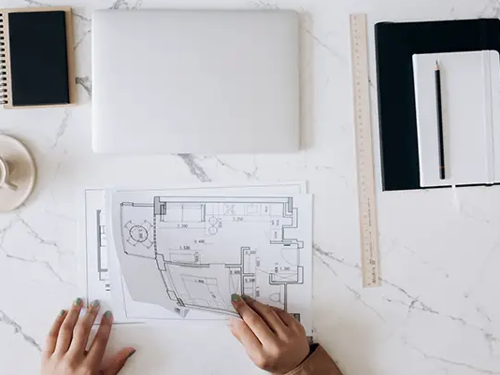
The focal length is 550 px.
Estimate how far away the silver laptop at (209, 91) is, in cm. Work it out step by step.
Edges: (91, 82), (299, 82)
Actual size: about 34.7 cm
Apparent size = 299 - 91 = 208 px
Distance = focal length * actual size / apparent size = 550 * 34.7 / 208 = 91.8 cm
